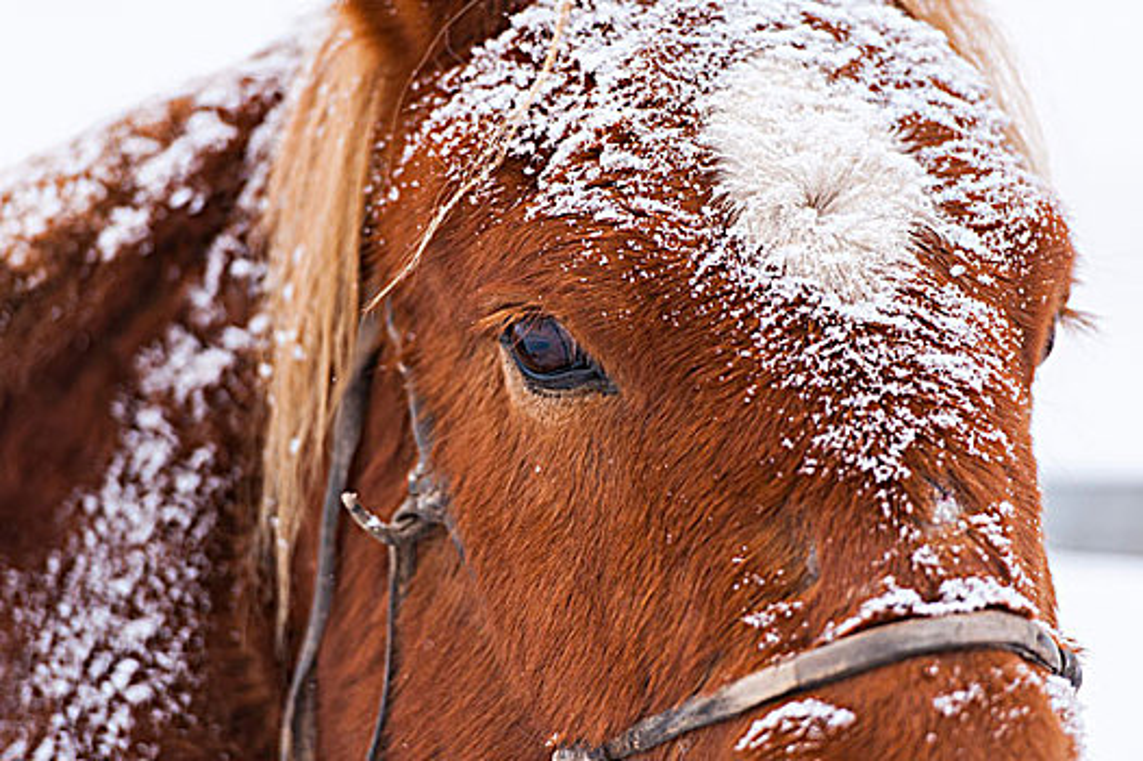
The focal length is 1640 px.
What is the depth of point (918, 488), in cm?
53.0
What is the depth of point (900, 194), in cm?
56.9
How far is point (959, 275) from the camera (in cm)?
56.8
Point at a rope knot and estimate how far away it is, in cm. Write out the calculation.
Location: (403, 518)
Endpoints: (355, 520), (440, 514)
Span in the image = sqrt((440 - 355)**2 + (520 - 514)**2) = 85 px
True span ~ 3.4 cm
Depth = focal length * true span / span in the image = 1640 * 3.4 / 85 = 65.6 cm
